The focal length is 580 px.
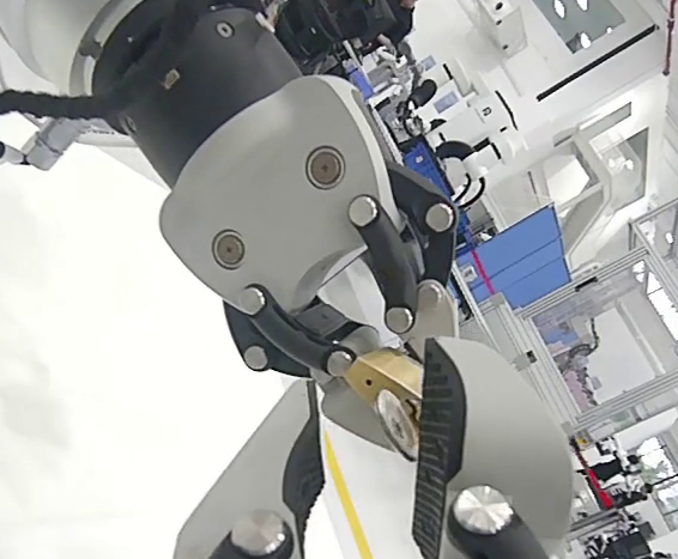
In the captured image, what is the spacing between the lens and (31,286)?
0.376 metres

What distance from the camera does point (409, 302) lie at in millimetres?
174

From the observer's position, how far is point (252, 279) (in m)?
0.183

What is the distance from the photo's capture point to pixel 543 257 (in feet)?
20.311

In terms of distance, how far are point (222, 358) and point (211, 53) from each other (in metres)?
0.374

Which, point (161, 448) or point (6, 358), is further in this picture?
point (161, 448)

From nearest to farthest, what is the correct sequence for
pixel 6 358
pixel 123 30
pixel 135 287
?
1. pixel 123 30
2. pixel 6 358
3. pixel 135 287

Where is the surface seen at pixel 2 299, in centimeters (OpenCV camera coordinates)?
(-20.3, 1.1, 34.9)

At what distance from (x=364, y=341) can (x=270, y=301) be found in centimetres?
3.2

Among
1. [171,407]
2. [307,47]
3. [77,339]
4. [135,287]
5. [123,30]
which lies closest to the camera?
[123,30]

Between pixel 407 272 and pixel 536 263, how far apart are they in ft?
20.987

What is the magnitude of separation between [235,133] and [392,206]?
0.051 meters

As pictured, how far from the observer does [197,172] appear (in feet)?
0.595

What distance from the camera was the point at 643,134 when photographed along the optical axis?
6.490 m

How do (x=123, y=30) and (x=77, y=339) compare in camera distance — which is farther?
(x=77, y=339)

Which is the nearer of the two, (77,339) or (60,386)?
(60,386)

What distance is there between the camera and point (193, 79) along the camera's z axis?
0.590ft

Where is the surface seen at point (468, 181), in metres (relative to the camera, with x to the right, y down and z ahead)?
(0.937, -0.681, 4.194)

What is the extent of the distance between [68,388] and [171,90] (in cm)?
24.3

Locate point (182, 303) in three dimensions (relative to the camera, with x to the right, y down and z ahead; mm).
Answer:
(-138, 21, 520)

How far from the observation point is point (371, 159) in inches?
6.74

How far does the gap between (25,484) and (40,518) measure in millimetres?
20

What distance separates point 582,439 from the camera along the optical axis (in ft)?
10.151
